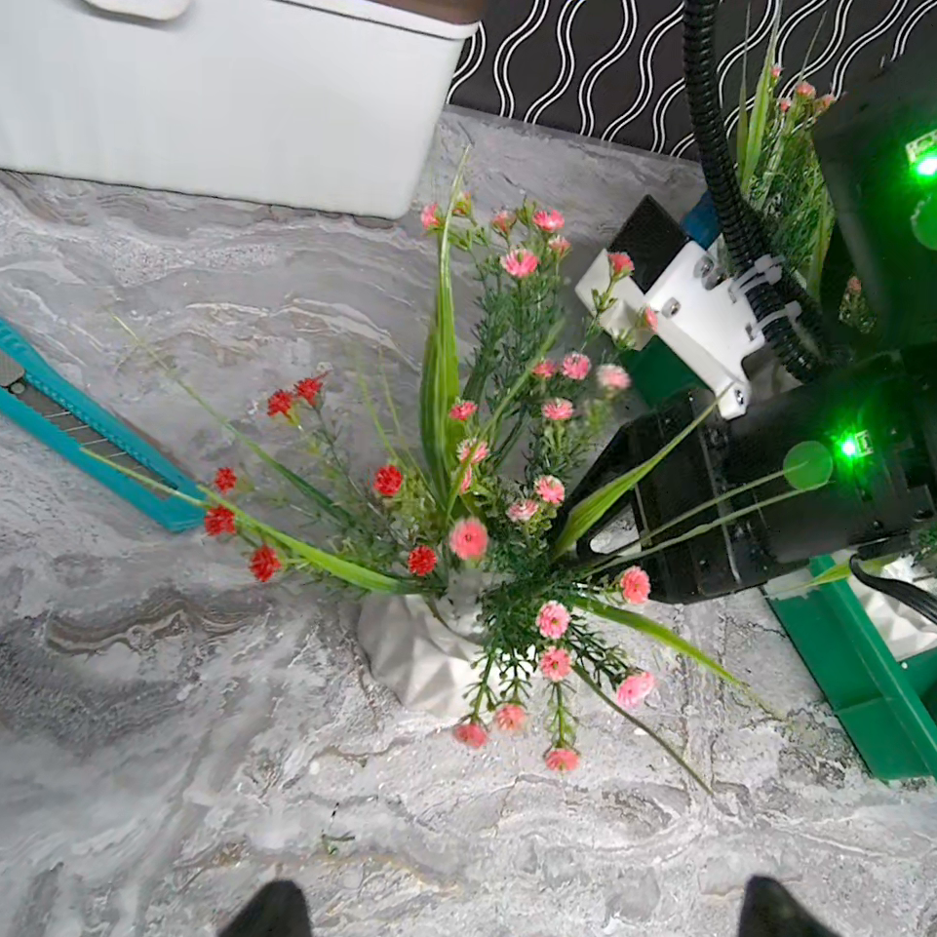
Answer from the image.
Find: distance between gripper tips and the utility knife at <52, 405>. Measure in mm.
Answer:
326 mm
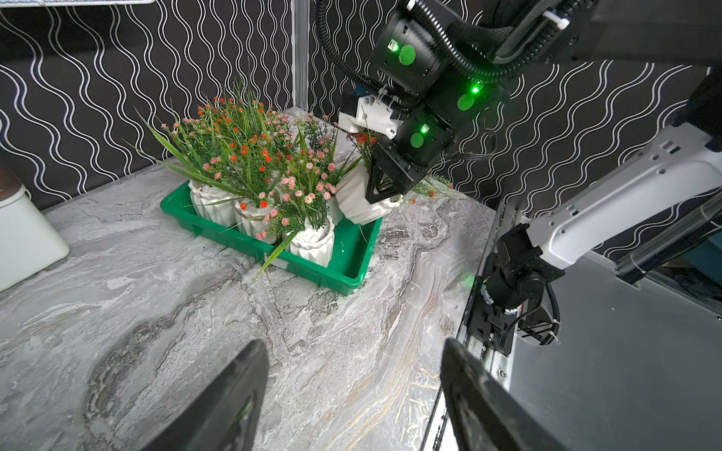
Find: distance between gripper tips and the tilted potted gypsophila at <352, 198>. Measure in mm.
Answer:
294 mm
